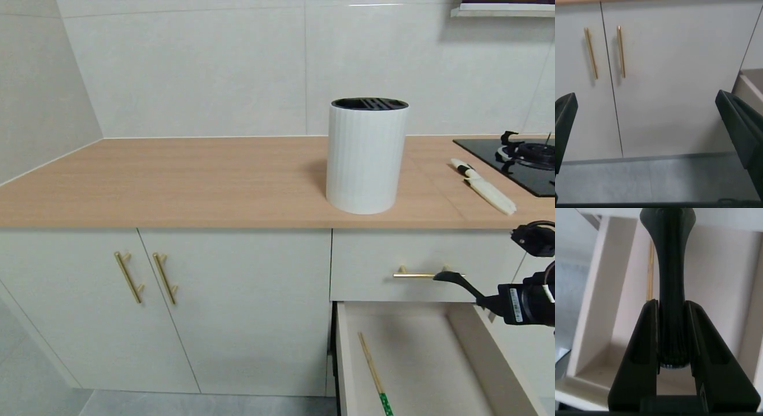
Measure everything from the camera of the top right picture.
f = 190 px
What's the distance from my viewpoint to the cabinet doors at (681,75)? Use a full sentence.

Looking through the camera, the cabinet doors at (681,75) are about 60.6 cm away.

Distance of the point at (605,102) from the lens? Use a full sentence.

The image puts the point at (605,102) at a depth of 62.4 cm.

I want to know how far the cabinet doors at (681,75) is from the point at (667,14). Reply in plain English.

Straight-line distance, the cabinet doors at (681,75) to the point at (667,14): 19.4 cm.

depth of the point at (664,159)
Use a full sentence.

The distance between the lens and the point at (664,159) is 101.2 cm.

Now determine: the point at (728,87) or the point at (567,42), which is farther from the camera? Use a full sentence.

Between the point at (728,87) and the point at (567,42), the object deeper in the scene is the point at (728,87).

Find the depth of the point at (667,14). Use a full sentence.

The depth at the point at (667,14) is 47.3 cm.

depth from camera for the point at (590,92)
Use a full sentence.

The camera sees the point at (590,92) at a depth of 58.4 cm.

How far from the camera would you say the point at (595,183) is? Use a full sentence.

The point at (595,183) lies at roughly 87.6 cm from the camera.

